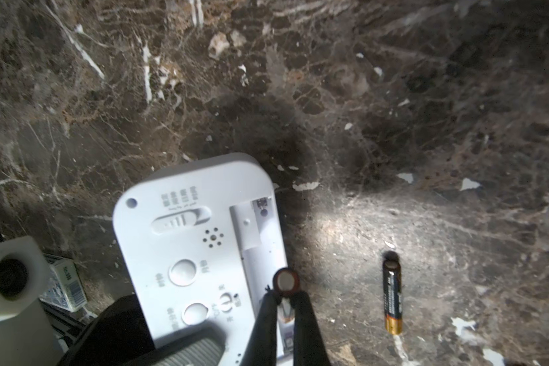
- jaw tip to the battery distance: 0.013 metres
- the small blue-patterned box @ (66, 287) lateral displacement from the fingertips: 0.292 metres to the left
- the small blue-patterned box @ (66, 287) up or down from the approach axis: down
